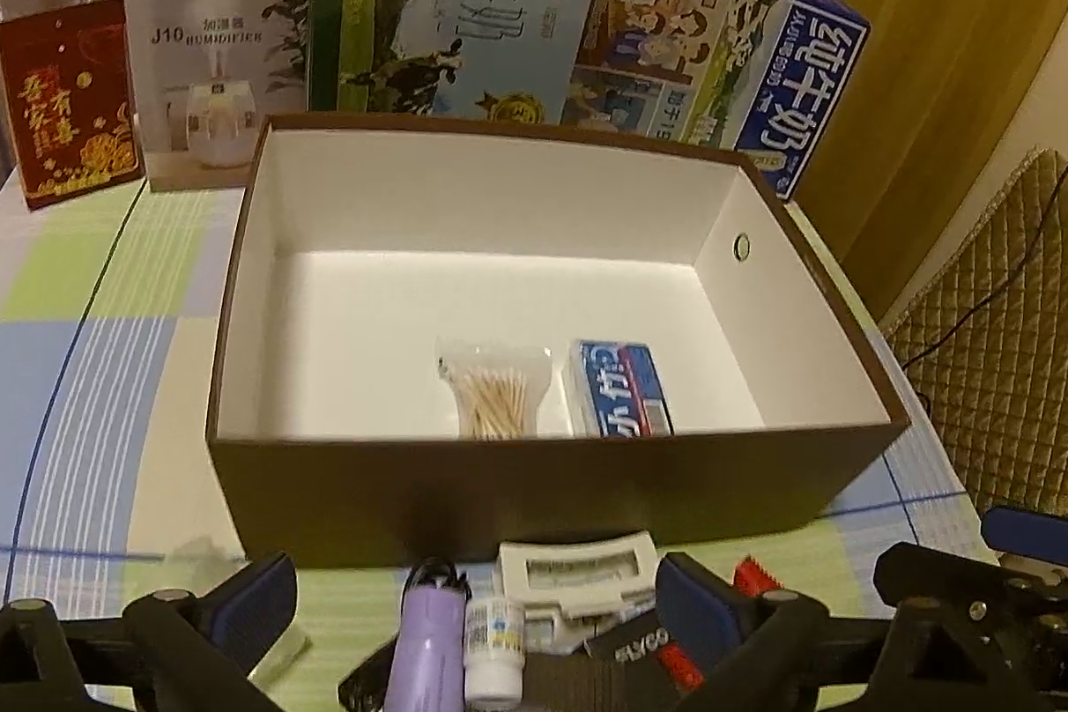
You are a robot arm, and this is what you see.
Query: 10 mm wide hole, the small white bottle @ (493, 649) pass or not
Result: no
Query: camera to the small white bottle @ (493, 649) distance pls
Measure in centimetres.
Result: From where the picture was taken, the small white bottle @ (493, 649) is about 26.6 cm away.
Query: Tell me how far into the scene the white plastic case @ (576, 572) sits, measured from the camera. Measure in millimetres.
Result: From where the picture was taken, the white plastic case @ (576, 572) is about 328 mm away.
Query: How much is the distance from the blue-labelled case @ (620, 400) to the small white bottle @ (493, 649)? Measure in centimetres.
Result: The 3D distance between the blue-labelled case @ (620, 400) and the small white bottle @ (493, 649) comes to 17.8 cm.
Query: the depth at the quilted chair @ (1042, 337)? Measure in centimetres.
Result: Along the camera's viewing axis, the quilted chair @ (1042, 337) is 63.9 cm out.
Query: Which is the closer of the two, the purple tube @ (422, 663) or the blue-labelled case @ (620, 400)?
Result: Of the two, the purple tube @ (422, 663) and the blue-labelled case @ (620, 400), the one nearest the camera is the purple tube.
